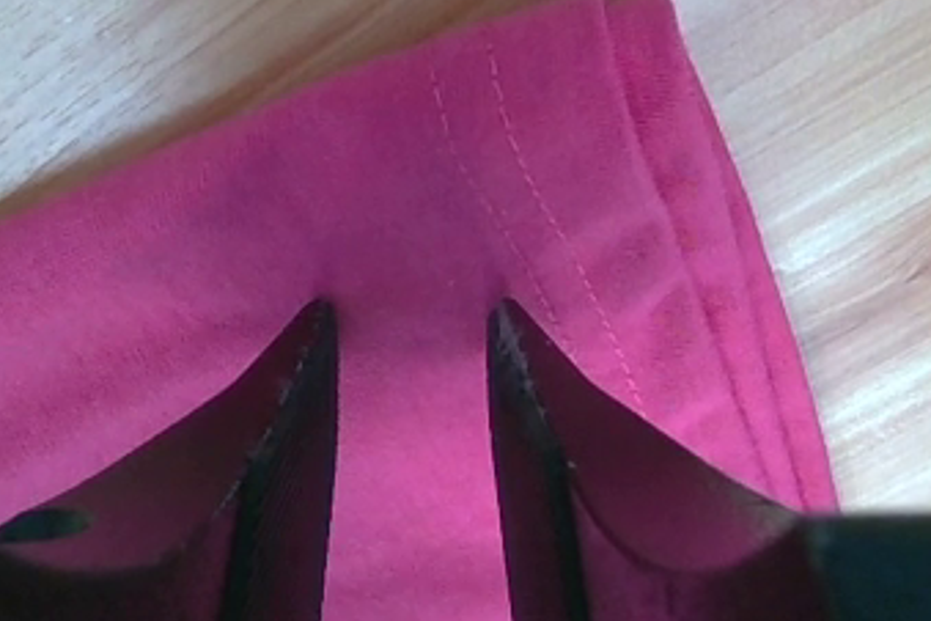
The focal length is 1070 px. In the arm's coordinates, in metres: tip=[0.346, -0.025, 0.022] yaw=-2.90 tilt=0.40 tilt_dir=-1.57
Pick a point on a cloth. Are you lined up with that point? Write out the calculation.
Cloth: pixel (534, 157)
Spot straight below the gripper: (414, 331)
Error right in the picture ≈ 0.015 m
Error up in the picture ≈ 0.028 m
Picture right, in the arm's axes = (cos(yaw), sin(yaw)) = (cos(-2.90), sin(-2.90)) = (-0.971, -0.239)
Picture up, in the arm's axes = (-sin(yaw), cos(yaw)) = (0.239, -0.971)
Move = error right × picture right + error up × picture up = 0.015 × (-0.971, -0.239) + 0.028 × (0.239, -0.971) = (-0.008, -0.031) m
Goal = tip + move = (0.346, -0.025) + (-0.008, -0.031) = (0.338, -0.056) m
Distance to move = √((-0.008)² + (-0.031)²) = 0.032 m
Lined up (within 0.02 m)? 0.032 ≥ 0.02, so no
